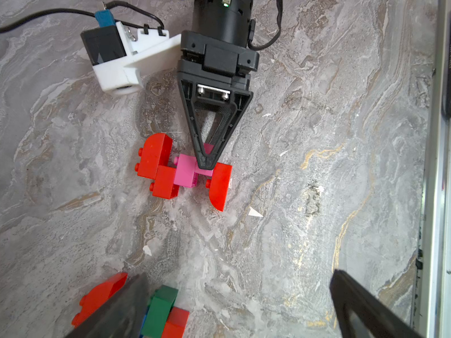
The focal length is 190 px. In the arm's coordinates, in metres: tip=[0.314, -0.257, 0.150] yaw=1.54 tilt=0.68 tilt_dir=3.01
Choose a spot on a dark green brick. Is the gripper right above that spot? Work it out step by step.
Dark green brick: at (162, 306)
Spot straight below the gripper: (231, 242)
Error right in the picture ≈ -0.067 m
Error up in the picture ≈ -0.050 m
Picture right, in the arm's axes = (cos(yaw), sin(yaw)) = (cos(1.54), sin(1.54)) = (0.031, 1.000)
Picture up, in the arm's axes = (-sin(yaw), cos(yaw)) = (-1.000, 0.031)
Move = error right × picture right + error up × picture up = -0.067 × (0.031, 1.000) + (-0.050) × (-1.000, 0.031) = (0.048, -0.069) m
Target = tip + move = (0.314, -0.257) + (0.048, -0.069) = (0.362, -0.326) m
Length of the move = √(0.048² + (-0.069)²) = 0.084 m
Lined up (within 0.02 m)? 0.084 ≥ 0.02, so no
